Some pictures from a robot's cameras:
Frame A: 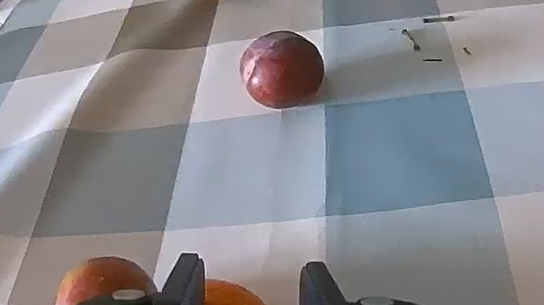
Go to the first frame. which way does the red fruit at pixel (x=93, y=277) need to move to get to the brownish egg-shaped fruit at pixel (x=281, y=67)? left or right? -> right
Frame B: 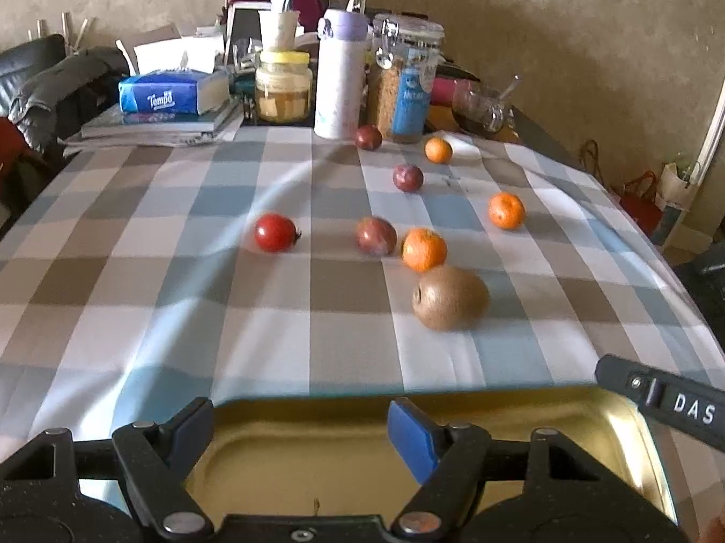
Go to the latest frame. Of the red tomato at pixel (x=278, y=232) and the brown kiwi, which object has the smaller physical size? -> red tomato
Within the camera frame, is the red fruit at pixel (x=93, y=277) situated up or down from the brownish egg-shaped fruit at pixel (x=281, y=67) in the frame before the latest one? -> down
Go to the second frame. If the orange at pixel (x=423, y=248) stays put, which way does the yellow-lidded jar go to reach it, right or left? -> right
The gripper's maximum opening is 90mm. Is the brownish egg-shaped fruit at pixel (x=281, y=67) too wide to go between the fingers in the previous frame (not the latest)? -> No.
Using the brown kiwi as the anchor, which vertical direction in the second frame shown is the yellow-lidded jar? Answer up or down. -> up
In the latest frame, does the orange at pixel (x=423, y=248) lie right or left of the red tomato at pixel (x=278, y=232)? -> right
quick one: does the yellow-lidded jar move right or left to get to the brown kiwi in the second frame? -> right
